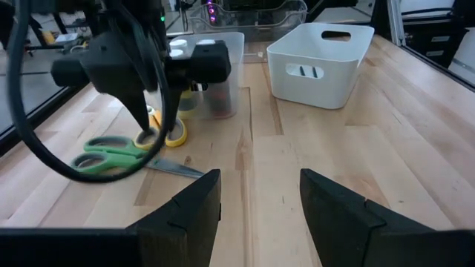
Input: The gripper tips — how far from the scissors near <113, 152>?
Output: roughly 27.9 cm
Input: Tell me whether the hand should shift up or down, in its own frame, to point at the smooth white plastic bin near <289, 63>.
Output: up
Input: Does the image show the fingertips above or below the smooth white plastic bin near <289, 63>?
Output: below
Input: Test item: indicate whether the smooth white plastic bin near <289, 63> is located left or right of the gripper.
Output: right
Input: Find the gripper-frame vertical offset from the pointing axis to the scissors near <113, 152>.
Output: down 7.6 cm
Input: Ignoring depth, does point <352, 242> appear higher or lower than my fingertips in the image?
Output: lower
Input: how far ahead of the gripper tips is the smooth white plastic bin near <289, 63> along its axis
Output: roughly 27.6 cm
